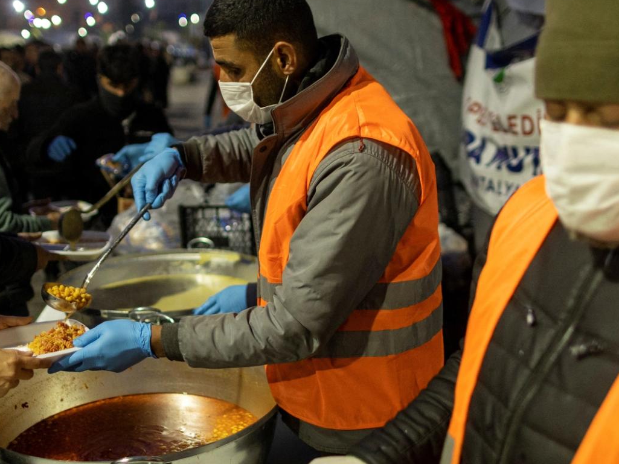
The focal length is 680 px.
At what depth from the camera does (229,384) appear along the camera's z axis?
2.44 m

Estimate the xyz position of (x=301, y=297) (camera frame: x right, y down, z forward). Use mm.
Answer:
(-25, 170, 1771)

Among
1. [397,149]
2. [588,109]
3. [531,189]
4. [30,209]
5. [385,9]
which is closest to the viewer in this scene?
[588,109]

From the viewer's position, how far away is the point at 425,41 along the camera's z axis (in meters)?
6.22

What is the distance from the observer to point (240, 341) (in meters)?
1.85

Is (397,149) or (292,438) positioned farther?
(292,438)

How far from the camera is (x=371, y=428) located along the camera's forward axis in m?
2.05

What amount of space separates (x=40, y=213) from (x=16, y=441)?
283 cm

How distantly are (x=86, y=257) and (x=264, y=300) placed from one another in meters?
1.59

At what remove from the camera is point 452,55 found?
6.11m

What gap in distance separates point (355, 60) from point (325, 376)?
38.4 inches

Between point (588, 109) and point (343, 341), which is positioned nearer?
point (588, 109)

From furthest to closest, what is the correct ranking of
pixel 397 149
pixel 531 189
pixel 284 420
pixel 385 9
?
pixel 385 9 → pixel 284 420 → pixel 397 149 → pixel 531 189

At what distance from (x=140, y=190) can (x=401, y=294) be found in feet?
4.35

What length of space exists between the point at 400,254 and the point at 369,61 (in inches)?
181

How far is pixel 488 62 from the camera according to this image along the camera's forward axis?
17.9 feet

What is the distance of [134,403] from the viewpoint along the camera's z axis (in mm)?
2385

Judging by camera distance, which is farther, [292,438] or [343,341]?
[292,438]

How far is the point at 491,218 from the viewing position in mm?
5563

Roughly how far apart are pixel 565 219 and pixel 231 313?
1.01 m

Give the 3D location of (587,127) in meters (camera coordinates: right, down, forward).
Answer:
(0.43, -0.17, 1.10)

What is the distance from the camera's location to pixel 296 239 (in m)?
1.81

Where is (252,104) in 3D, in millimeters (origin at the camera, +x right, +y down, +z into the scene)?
(-191, -422, 2197)
